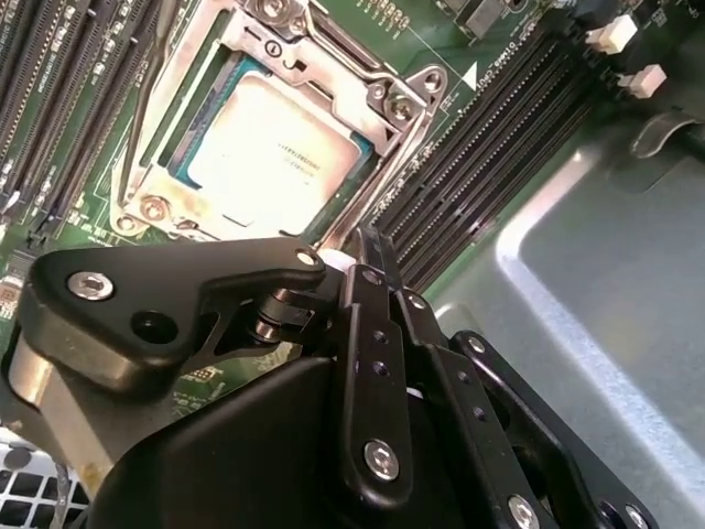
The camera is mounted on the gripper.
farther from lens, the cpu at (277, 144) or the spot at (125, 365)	The cpu at (277, 144).
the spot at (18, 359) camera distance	6.5 cm.
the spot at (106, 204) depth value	13.7 cm.
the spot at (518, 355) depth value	14.9 cm.
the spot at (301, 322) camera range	10.7 cm.
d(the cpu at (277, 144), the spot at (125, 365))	8.6 cm.
